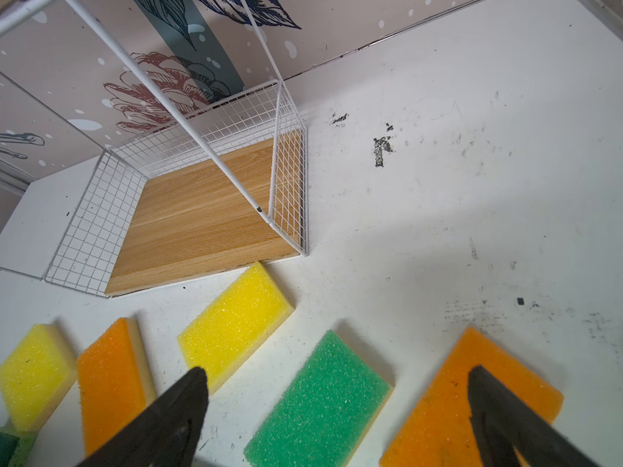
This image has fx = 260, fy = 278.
**Question:** The orange sponge at pixel column 117, row 386: which way does the lighter green sponge at pixel column 314, row 429 have to move to get there, right or left?
**Answer:** Left

**Question:** Regarding the picture, is the yellow sponge at pixel column 246, row 313 down or up from the lighter green sponge at pixel column 314, row 429?
**Answer:** Up

**Question:** Is the yellow sponge at pixel column 246, row 313 placed to the left of the hand? Yes or no?
**Answer:** Yes

**Question:** Direction in the image for moving the yellow sponge at pixel column 246, row 313 to the orange sponge at pixel column 117, row 386? Answer up or down.
**Answer:** Down

